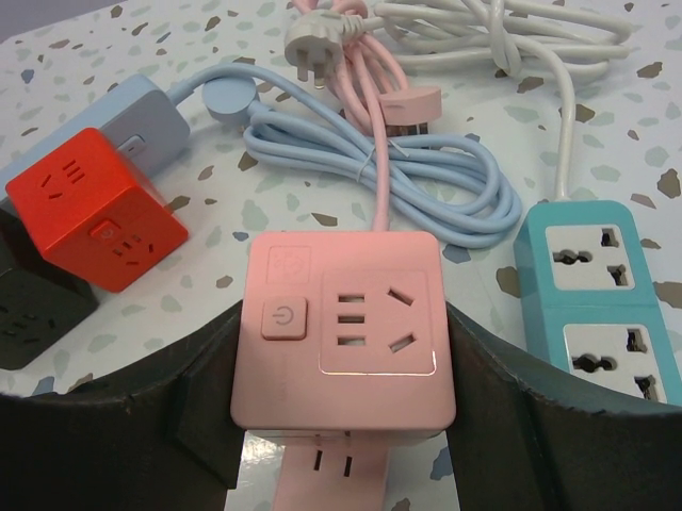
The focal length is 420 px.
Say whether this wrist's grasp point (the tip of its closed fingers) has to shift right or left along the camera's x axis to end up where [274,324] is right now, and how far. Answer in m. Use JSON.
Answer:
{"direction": "left", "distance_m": 0.020}

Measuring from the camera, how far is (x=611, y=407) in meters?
0.062

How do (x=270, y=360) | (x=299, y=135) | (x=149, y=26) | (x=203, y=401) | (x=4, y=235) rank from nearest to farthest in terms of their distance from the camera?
1. (x=203, y=401)
2. (x=270, y=360)
3. (x=4, y=235)
4. (x=299, y=135)
5. (x=149, y=26)

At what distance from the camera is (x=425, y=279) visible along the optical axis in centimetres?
12.5

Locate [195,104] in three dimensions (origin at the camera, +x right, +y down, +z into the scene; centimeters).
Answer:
(-11.8, -12.1, 32.1)

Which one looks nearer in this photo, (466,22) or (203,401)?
(203,401)

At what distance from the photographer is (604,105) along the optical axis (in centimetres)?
26.8

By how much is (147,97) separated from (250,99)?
61 millimetres

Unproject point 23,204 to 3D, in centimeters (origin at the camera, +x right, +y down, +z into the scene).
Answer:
(-16.9, -3.0, 21.4)

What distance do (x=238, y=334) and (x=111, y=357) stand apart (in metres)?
0.160

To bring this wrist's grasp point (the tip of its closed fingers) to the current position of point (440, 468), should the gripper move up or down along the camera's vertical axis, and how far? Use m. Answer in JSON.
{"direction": "down", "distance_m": 0.077}

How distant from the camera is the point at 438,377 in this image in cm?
11.2

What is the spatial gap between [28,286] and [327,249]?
17.5 cm

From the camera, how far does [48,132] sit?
0.330 metres

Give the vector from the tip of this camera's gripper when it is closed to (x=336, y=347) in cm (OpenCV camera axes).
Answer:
(-0.2, 0.6, -3.4)

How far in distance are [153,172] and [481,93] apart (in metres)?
0.233

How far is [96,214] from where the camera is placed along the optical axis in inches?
8.11

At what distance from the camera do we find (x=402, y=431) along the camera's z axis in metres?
0.110

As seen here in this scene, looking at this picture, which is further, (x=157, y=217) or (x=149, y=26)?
(x=149, y=26)

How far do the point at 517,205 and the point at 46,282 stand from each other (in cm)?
25.3

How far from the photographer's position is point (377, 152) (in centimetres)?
23.9

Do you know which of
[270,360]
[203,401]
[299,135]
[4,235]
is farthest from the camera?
[299,135]

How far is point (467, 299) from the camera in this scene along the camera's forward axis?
0.223 metres

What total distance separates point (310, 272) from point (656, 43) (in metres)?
0.314

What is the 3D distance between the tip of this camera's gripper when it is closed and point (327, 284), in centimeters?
2.8

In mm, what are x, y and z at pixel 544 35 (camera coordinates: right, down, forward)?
(129, -150, 274)

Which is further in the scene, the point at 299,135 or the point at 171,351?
the point at 299,135
